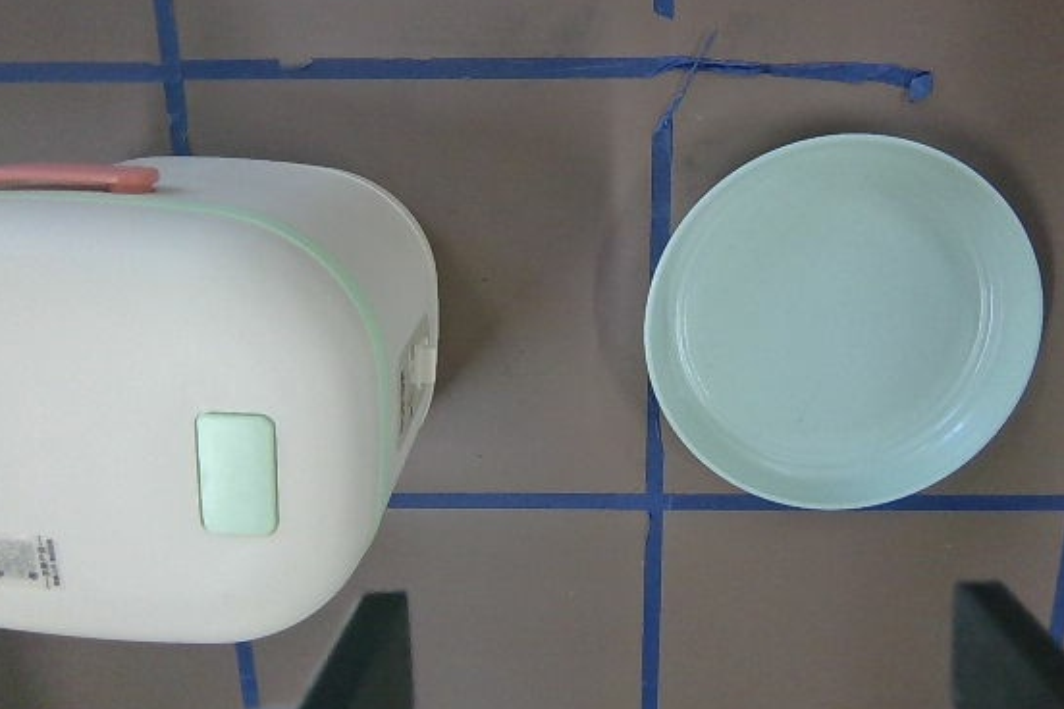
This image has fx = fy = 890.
the pale green button grip opening (metres): 0.025
